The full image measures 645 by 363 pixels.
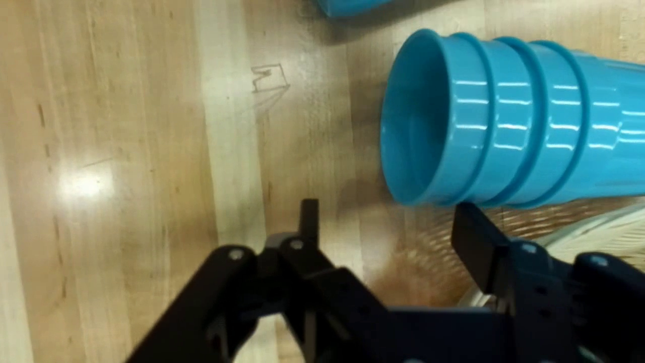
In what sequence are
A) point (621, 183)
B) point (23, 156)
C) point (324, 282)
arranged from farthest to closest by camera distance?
point (23, 156) → point (621, 183) → point (324, 282)

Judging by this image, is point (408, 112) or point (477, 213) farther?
point (408, 112)

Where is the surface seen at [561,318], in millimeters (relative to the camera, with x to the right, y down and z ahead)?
(54, 31, 84)

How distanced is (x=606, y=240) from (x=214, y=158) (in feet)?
0.741

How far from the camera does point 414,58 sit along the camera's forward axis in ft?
0.571

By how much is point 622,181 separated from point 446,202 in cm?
7.4

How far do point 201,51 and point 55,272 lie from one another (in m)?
0.145

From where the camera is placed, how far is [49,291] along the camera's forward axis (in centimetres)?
20.4

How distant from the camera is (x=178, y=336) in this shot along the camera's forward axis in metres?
0.081

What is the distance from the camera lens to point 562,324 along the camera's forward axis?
0.082 m

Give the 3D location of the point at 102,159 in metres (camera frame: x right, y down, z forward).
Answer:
(-0.119, -0.012, 0.199)

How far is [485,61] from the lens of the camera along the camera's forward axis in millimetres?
134

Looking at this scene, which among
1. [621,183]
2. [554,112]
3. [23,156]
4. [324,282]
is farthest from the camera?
[23,156]

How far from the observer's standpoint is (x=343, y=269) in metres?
0.100

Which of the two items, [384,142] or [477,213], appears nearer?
[477,213]

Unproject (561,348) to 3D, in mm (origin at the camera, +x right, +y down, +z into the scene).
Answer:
(47, 33, 73)

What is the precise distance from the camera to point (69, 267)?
20.3 cm

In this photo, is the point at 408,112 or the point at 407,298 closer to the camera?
the point at 408,112

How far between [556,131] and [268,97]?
0.136m

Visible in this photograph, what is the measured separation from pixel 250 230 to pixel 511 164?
136 mm

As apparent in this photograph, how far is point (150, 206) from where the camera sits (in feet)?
0.666

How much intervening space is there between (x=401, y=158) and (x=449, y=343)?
12.2cm

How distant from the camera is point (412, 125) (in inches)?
7.52
